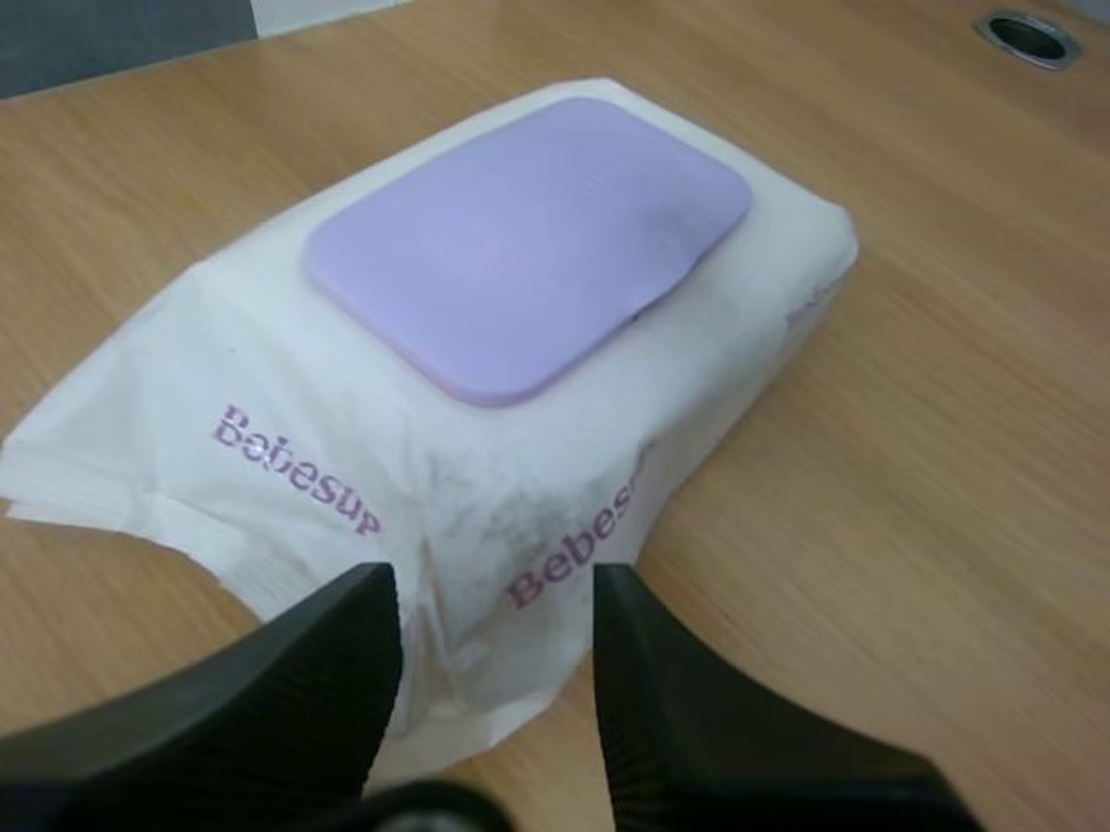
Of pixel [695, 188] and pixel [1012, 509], pixel [1012, 509] is lower.
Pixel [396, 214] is 7.7 cm above the table.
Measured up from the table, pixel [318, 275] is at 7.5 cm.
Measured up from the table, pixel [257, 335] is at 6.6 cm.
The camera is 18.6 cm above the table.
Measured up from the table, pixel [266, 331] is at 6.7 cm.
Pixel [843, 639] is 0.0 cm above the table.
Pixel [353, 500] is 5.5 cm above the table.
